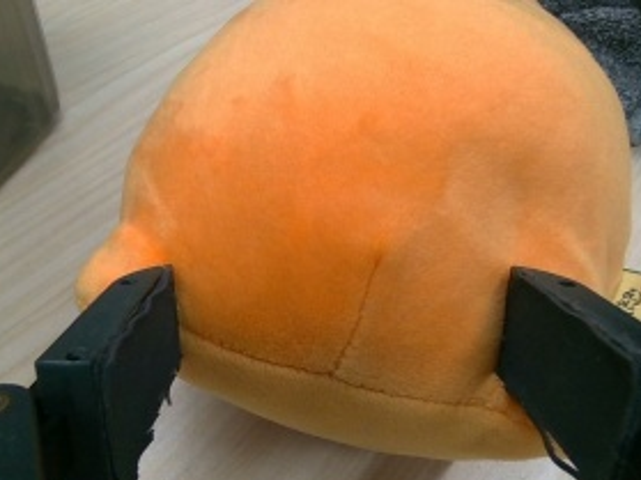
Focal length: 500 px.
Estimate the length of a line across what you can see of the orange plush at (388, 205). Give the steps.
Real size ≈ 8.1 cm
Edge pixels: (158, 107), (528, 265)
Apparent size = √((528 - 158)² + (265 - 107)²) = 402 px
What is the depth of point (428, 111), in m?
0.088
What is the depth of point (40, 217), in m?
0.201
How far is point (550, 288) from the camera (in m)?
0.083
